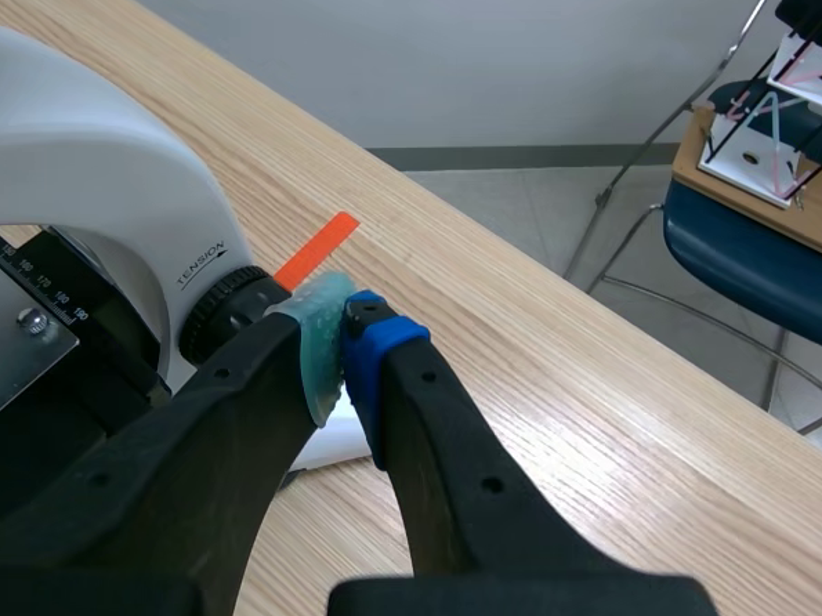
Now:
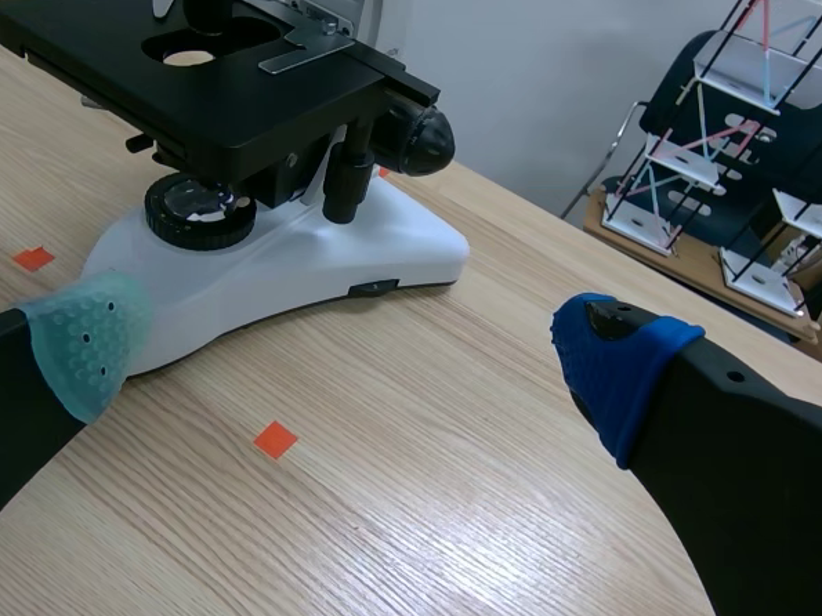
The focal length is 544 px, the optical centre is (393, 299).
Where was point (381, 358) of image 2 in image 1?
[272, 575]
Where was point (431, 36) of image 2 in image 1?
out of view
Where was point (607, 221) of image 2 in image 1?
[706, 162]
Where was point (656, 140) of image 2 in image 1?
[795, 50]
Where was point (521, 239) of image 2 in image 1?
[509, 338]
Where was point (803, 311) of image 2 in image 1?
out of view
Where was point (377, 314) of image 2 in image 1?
[280, 500]
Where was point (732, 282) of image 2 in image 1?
out of view
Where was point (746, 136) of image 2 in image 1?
out of view
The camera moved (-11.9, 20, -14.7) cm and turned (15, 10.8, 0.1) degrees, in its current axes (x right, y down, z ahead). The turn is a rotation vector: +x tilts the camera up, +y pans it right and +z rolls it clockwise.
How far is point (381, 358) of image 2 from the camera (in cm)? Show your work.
Match in image 1: (272, 575)
Lens distortion: small
Without the rotation = (272, 575) rotated by (-15, -10.8, -0.1) degrees = (120, 819)
Disparity in y = 819 - 358 = 461 px
Pixels from centre = 819 - 299 = 520 px
Depth = (focal length * move down - pixels from centre * move ahead) / disparity = (544 * 20 - 520 * (-14.7)) / 461 = (10880 - (-7644)) / 461 = 18524 / 461 = 40.2 cm
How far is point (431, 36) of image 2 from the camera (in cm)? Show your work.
Match in image 1: out of view, so can't triangulate
Depth: about 141.2 cm
